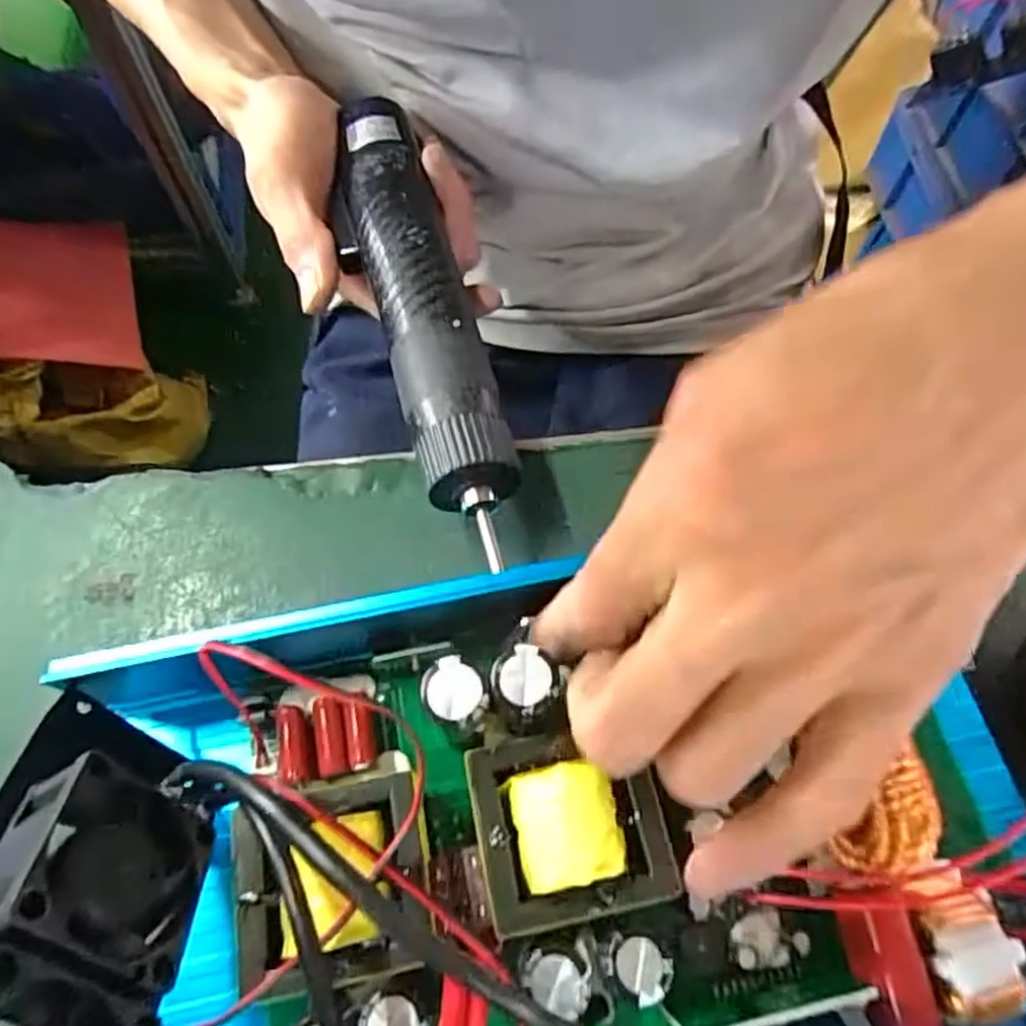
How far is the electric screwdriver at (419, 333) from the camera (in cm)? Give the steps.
Edge pixels: (347, 106), (499, 572)
True size across the line of sight ~ 18.6 cm
Apparent size = sqrt((499 - 347)**2 + (572 - 106)**2) = 490 px
Focal length ~ 710 px
Depth = focal length * true size / apparent size = 710 * 18.6 / 490 = 27.0 cm
